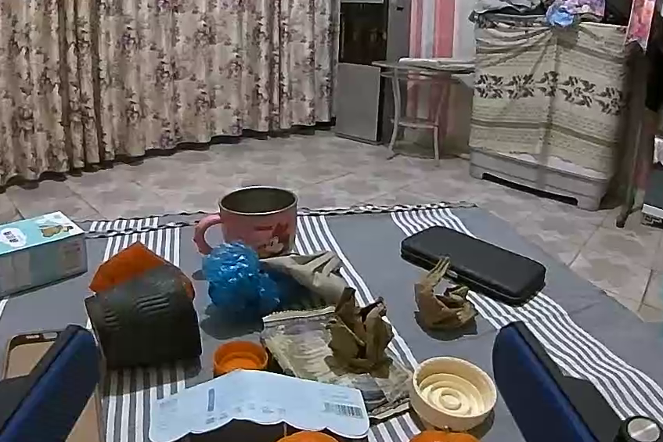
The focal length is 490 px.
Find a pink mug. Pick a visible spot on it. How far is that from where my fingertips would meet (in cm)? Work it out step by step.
Where the fingertips would meet: pixel (291, 320), depth ~ 13.1 cm
Pink mug: pixel (260, 217), depth ~ 45.5 cm
Ahead = object depth - fingertip depth = 45.5 - 13.1 = 32.4 cm
Right of the fingertips ~ -3.0 cm
Down from the fingertips ~ -1.3 cm
Distance = sqrt(ahead**2 + right**2 + down**2) = sqrt(32.4**2 + (-3.0)**2 + (-1.3)**2) = 32.6 cm
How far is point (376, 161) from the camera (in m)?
2.680
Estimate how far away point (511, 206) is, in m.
2.022
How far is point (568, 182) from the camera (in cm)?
202.5
